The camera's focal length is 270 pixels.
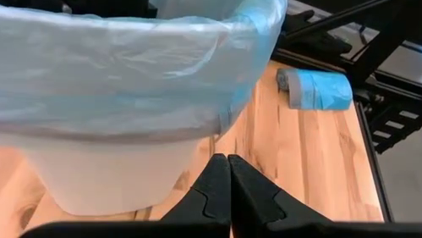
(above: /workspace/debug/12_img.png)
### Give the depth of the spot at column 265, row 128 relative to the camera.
0.494 metres.

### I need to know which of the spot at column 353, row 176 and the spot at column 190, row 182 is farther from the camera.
The spot at column 353, row 176.

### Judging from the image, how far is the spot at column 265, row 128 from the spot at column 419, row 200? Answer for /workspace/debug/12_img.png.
1.526 metres.

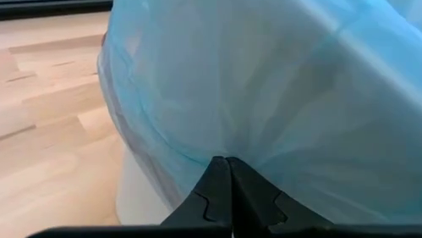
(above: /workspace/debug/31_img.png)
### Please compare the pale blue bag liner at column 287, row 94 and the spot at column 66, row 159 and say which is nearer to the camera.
The pale blue bag liner at column 287, row 94.

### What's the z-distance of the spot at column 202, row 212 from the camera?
0.062 metres.

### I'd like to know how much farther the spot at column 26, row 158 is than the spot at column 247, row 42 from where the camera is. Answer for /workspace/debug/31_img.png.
0.176 metres.

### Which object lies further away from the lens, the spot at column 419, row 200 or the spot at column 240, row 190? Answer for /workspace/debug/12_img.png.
The spot at column 419, row 200.

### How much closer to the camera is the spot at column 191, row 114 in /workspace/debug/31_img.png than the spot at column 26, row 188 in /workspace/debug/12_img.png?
0.198 metres.

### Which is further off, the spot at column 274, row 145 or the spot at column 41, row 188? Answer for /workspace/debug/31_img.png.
The spot at column 41, row 188.

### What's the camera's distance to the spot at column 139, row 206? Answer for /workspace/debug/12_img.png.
0.330 metres.

